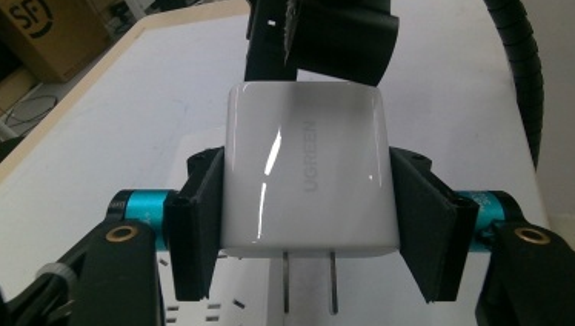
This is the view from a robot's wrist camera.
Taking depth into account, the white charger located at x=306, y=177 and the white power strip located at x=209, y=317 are 0.129 m apart.
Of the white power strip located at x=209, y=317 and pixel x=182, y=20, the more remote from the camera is pixel x=182, y=20.
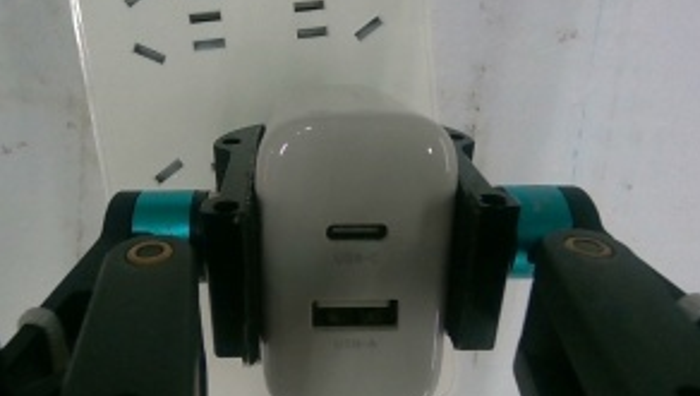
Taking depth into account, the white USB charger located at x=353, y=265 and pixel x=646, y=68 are 0.147 m apart.
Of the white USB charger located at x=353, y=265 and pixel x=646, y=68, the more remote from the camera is pixel x=646, y=68.
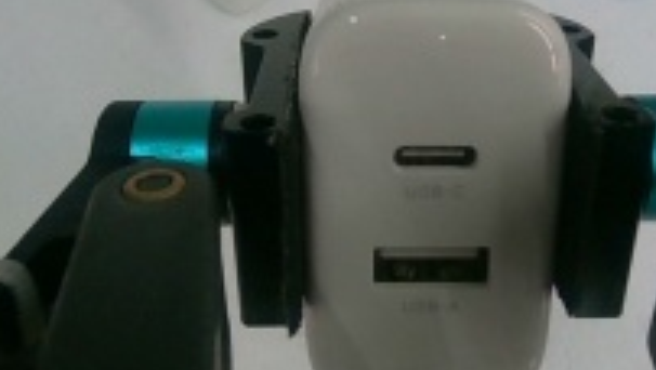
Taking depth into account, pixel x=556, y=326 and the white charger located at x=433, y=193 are 0.191 m apart.
